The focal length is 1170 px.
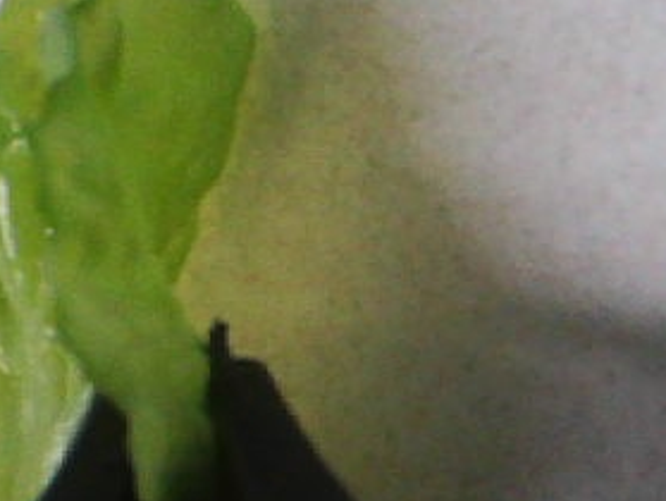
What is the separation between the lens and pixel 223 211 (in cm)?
16.1

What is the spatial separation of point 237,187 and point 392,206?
0.03 m

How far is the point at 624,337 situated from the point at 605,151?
0.02 metres

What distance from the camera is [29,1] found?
15.0 centimetres

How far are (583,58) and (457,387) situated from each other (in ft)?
0.13

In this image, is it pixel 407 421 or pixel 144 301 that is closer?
pixel 144 301

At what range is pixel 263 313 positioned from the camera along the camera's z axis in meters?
0.15

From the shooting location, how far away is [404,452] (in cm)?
14.3

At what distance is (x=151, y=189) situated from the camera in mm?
131

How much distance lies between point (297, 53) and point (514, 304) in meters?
0.04

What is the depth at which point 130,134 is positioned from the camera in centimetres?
12.7

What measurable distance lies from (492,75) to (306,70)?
27mm

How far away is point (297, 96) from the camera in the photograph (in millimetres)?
155

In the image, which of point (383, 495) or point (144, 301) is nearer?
point (144, 301)

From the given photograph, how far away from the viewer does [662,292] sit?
127 mm

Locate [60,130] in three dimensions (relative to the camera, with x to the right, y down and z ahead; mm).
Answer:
(-26, -12, 112)

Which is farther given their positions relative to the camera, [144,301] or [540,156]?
[540,156]

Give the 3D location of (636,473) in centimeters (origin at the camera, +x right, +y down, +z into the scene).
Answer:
(3.0, 2.2, 12.8)

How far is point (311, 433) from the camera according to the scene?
5.84 inches

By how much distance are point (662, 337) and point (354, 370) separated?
3.7 cm

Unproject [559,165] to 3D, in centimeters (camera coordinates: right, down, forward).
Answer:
(2.5, -1.0, 13.4)
